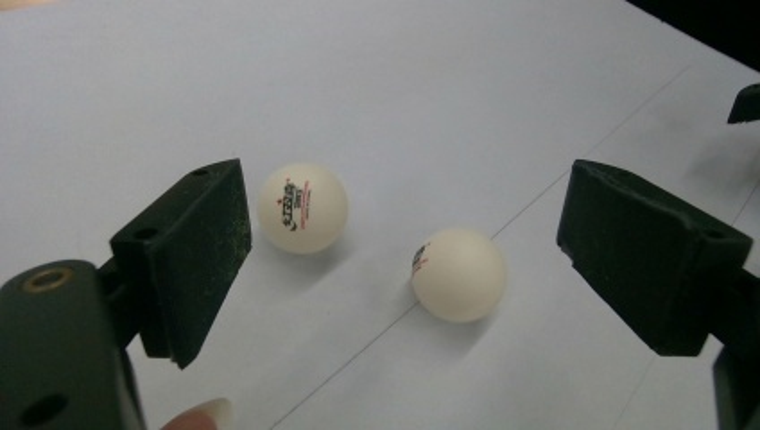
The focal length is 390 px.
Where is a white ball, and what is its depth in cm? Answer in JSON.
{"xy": [302, 206], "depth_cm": 15.3}
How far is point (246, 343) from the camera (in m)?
0.15
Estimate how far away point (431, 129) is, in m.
0.25
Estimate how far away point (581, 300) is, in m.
0.20
